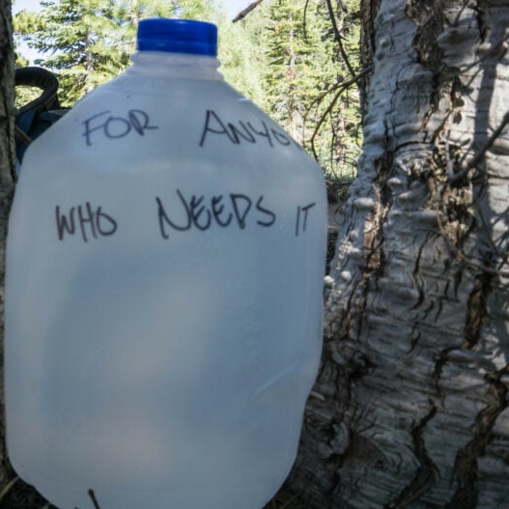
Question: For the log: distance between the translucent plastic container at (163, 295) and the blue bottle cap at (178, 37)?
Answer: Around 5 inches.

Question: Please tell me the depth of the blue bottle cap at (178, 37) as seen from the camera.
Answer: Around 19 inches.

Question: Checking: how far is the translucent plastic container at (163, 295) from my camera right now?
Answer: Around 19 inches.

